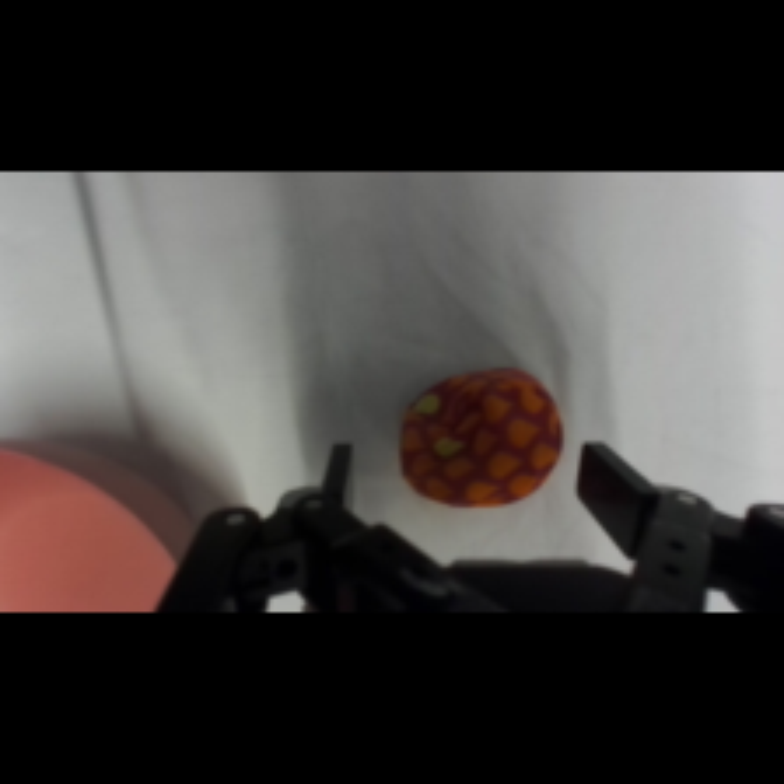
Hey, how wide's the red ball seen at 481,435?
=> about 6.4 centimetres
